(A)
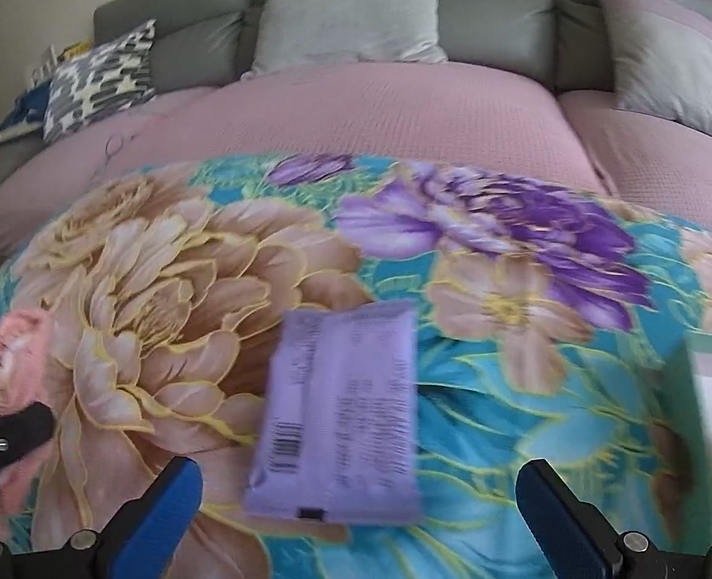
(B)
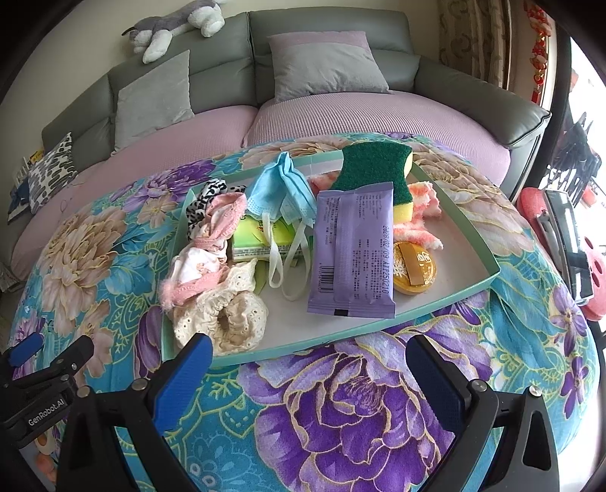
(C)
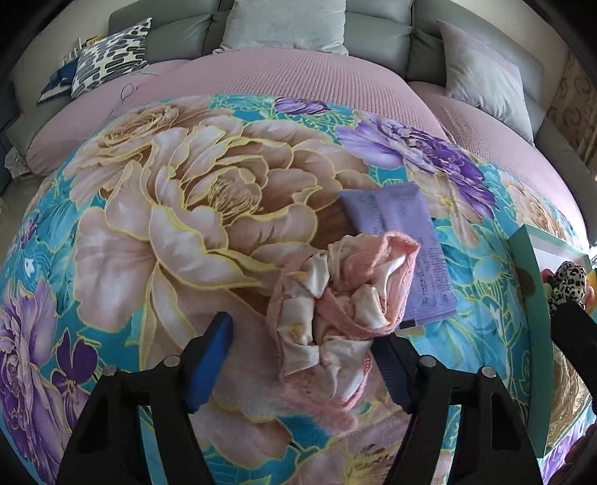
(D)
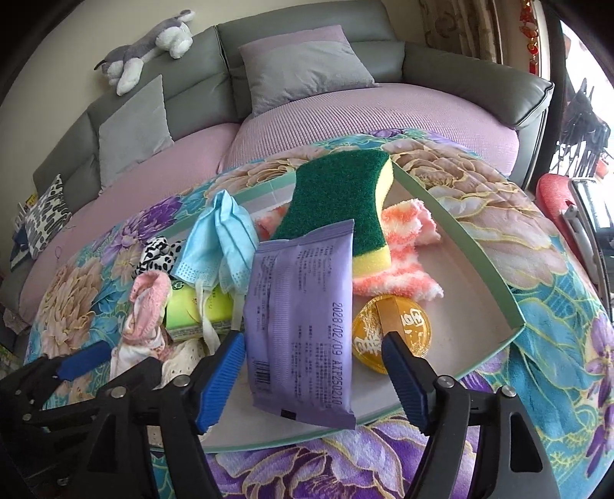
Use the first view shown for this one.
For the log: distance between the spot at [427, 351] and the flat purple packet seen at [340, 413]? 5.4 centimeters
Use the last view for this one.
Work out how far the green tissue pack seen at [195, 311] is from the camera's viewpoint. 14.5 centimeters
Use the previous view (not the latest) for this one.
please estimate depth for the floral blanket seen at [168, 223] 14.0 centimeters
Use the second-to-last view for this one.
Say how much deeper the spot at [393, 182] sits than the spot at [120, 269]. 5.7 centimeters
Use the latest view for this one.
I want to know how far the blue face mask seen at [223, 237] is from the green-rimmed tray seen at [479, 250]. 18.0 centimeters
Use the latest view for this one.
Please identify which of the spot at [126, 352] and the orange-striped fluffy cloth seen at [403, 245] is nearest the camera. The spot at [126, 352]
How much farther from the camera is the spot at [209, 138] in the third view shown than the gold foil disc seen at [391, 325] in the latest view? 5.9 centimeters
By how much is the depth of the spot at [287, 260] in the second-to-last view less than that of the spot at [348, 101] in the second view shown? 40.3 centimeters
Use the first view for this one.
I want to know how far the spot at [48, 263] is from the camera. 26.2 centimeters
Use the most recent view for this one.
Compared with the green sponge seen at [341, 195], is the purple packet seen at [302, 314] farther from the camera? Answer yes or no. No
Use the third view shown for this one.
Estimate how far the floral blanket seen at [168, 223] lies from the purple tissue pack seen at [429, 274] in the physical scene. 17.3 centimeters
